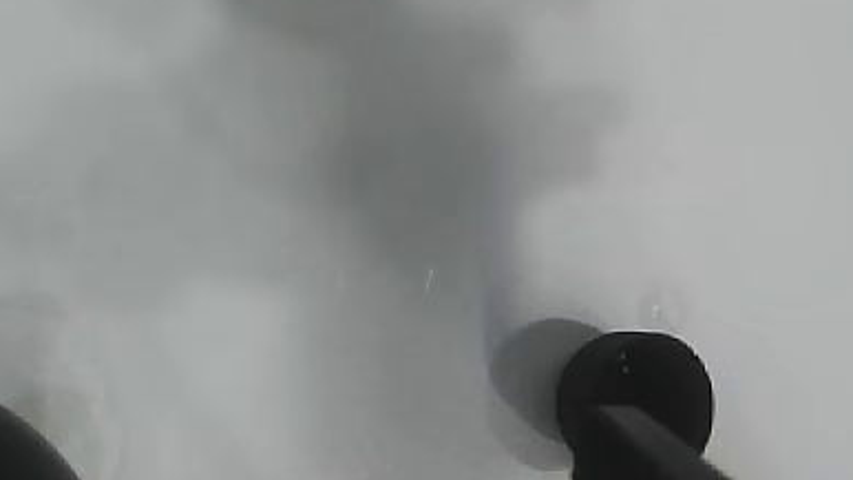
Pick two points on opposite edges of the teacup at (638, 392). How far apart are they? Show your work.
Actual size: about 5.5 cm
Edge pixels: (555, 394), (712, 391)
Apparent size = sqrt((712 - 555)^2 + (394 - 391)^2) = 157 px
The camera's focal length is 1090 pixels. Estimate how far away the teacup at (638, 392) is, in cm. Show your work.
Distance from the camera = focal length * actual size / apparent size = 1090 * 5.5 / 157 = 38.2 cm
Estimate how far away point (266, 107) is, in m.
0.343
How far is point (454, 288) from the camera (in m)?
0.368
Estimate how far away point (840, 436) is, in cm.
42.9
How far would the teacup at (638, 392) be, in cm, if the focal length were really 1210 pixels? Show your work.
Distance from the camera = focal length * actual size / apparent size = 1210 * 5.5 / 157 = 42.4 cm
